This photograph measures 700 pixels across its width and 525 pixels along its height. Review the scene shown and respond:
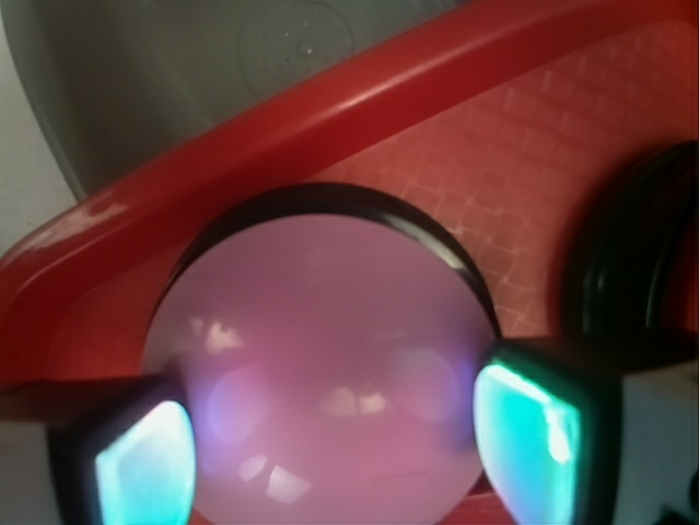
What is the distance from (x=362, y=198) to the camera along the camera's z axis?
78 millimetres

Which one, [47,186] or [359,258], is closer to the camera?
[359,258]

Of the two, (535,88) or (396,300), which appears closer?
(396,300)

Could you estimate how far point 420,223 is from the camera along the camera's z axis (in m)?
0.076

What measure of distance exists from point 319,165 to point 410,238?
3.8 centimetres

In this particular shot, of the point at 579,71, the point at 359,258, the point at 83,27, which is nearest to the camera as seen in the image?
the point at 359,258

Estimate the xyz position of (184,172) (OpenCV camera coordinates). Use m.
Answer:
(-0.033, -0.021, 0.078)

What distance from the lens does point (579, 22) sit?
0.255 ft

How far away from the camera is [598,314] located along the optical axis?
0.270 feet

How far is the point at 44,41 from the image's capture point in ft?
0.329

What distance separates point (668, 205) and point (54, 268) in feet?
0.464

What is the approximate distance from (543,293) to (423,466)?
57mm

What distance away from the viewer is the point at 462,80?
8.2 centimetres

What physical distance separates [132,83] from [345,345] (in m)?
0.141

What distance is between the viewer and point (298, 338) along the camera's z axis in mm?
62

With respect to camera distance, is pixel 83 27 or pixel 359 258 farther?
pixel 83 27

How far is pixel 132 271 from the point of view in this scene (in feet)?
0.314

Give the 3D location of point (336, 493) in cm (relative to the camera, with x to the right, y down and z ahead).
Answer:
(0.1, 4.1, 6.4)

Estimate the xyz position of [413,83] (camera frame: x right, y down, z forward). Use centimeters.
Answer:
(1.8, -4.0, 7.7)

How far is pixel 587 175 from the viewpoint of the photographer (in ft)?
0.297

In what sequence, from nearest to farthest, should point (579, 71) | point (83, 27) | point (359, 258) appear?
point (359, 258), point (579, 71), point (83, 27)

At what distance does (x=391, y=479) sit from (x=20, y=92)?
14.6 cm

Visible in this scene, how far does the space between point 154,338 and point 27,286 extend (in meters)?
0.046
